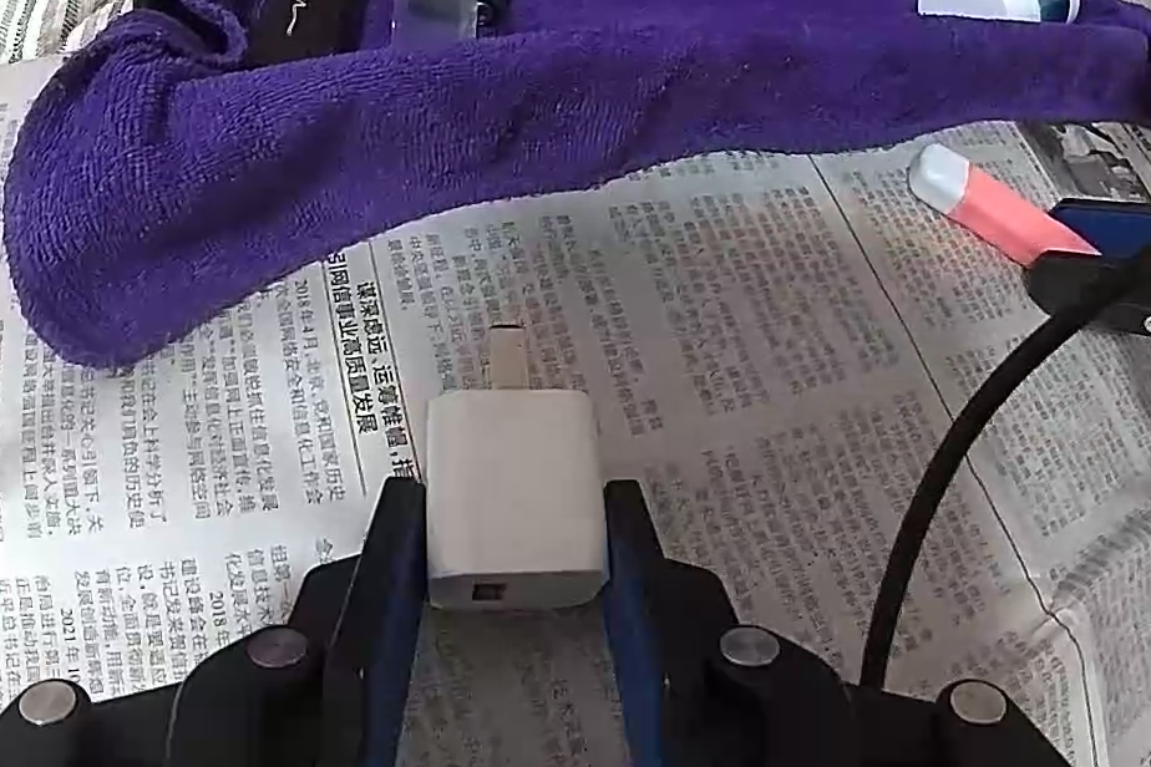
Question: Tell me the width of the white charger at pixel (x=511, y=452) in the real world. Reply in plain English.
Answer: About 2.5cm.

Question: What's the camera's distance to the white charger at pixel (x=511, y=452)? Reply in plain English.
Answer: Roughly 10.9cm from the viewpoint.

